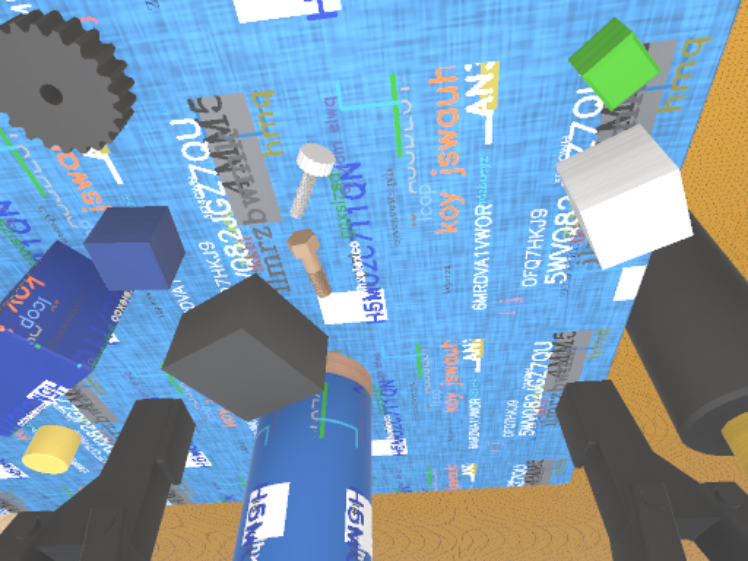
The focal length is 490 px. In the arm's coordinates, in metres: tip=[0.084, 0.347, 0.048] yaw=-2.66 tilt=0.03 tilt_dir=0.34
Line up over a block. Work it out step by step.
Block: at (249, 351)
Spot straight below the gripper: (373, 166)
Gap right in the image ≈ -0.061 m
Gap up in the image ≈ -0.075 m
Image right, in the arm's axes = (cos(yaw), sin(yaw)) = (cos(-2.66), sin(-2.66)) = (-0.886, -0.463)
Image up, in the arm's axes = (-sin(yaw), cos(yaw)) = (0.463, -0.886)
Move = gap right × image right + gap up × image up = -0.061 × (-0.886, -0.463) + (-0.075) × (0.463, -0.886) = (0.019, 0.095) m
New position = tip + move = (0.084, 0.347) + (0.019, 0.095) = (0.103, 0.442) m
Distance to move = √(0.019² + 0.095²) = 0.097 m
Lined up already (within 0.02 m)? 0.097 ≥ 0.02, so no
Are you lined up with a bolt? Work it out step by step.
Bolt: at (313, 165)
Spot straight below the gripper: (373, 166)
Gap right in the image ≈ -0.023 m
Gap up in the image ≈ 0.010 m
Image right, in the arm's axes = (cos(yaw), sin(yaw)) = (cos(-2.66), sin(-2.66)) = (-0.886, -0.463)
Image up, in the arm's axes = (-sin(yaw), cos(yaw)) = (0.463, -0.886)
Move = gap right × image right + gap up × image up = -0.023 × (-0.886, -0.463) + 0.010 × (0.463, -0.886) = (0.025, 0.002) m
New position = tip + move = (0.084, 0.347) + (0.025, 0.002) = (0.109, 0.349) m
Distance to move = √(0.025² + 0.002²) = 0.025 m
Lined up (within 0.02 m)? 0.025 ≥ 0.02, so no
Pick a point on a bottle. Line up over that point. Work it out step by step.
Bottle: at (313, 475)
Spot straight below the gripper: (373, 166)
Gap right in the image ≈ -0.033 m
Gap up in the image ≈ -0.123 m
Image right, in the arm's axes = (cos(yaw), sin(yaw)) = (cos(-2.66), sin(-2.66)) = (-0.886, -0.463)
Image up, in the arm's axes = (-sin(yaw), cos(yaw)) = (0.463, -0.886)
Move = gap right × image right + gap up × image up = -0.033 × (-0.886, -0.463) + (-0.123) × (0.463, -0.886) = (-0.028, 0.124) m
New position = tip + move = (0.084, 0.347) + (-0.028, 0.124) = (0.056, 0.471) m
Distance to move = √((-0.028)² + 0.124²) = 0.127 m
Lined up already (within 0.02 m)? 0.127 ≥ 0.02, so no
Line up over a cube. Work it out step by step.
Cube: at (626, 196)
Spot straight below the gripper: (373, 166)
Gap right in the image ≈ 0.090 m
Gap up in the image ≈ 0.006 m, ignoring height (the point only appears below the landing spot because of the viewpoint)
Image right, in the arm's axes = (cos(yaw), sin(yaw)) = (cos(-2.66), sin(-2.66)) = (-0.886, -0.463)
Image up, in the arm's axes = (-sin(yaw), cos(yaw)) = (0.463, -0.886)
Move = gap right × image right + gap up × image up = 0.090 × (-0.886, -0.463) + 0.006 × (0.463, -0.886) = (-0.077, -0.047) m
New position = tip + move = (0.084, 0.347) + (-0.077, -0.047) = (0.007, 0.300) m
Distance to move = √((-0.077)² + (-0.047)²) = 0.090 m
Lined up already (within 0.02 m)? 0.090 ≥ 0.02, so no
